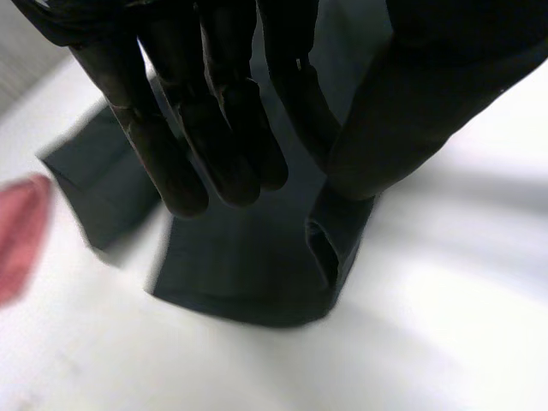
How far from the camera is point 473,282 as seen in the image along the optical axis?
215mm

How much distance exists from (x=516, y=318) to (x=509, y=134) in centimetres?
14.3

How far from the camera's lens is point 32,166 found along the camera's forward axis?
0.502 meters

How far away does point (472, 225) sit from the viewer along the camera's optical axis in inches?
9.20

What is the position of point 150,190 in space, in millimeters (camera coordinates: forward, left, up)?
(345, 128, 18)

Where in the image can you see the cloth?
(342,231)

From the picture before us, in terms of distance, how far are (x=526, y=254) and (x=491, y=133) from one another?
104 mm

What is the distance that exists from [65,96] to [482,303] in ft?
2.350

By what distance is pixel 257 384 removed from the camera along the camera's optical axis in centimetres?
22.5

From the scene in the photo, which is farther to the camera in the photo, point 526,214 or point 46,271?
point 46,271

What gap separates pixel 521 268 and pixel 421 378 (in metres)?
0.094

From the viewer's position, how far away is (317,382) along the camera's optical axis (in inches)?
8.45

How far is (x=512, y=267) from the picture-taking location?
211 mm

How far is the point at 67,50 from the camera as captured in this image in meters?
0.717

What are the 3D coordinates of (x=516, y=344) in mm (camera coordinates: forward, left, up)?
(190, -138, -78)

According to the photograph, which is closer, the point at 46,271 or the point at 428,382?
the point at 428,382

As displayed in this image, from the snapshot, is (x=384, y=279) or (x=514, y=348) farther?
(x=384, y=279)

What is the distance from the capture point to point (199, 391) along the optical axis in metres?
0.235
